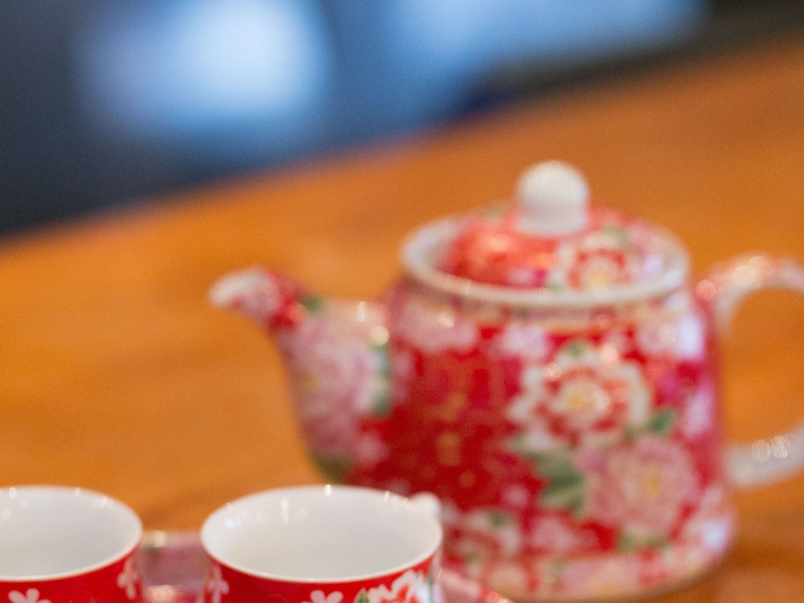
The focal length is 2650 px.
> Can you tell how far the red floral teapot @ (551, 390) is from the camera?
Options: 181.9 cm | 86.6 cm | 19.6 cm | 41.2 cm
86.6 cm
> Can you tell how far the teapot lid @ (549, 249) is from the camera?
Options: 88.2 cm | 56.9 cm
88.2 cm
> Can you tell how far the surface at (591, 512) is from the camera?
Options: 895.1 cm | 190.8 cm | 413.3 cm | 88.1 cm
88.1 cm
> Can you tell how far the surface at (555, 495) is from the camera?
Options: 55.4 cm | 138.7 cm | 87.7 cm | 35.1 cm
87.7 cm
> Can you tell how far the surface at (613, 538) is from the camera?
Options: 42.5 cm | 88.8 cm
88.8 cm
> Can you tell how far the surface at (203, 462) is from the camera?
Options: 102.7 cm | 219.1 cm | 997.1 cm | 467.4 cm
102.7 cm
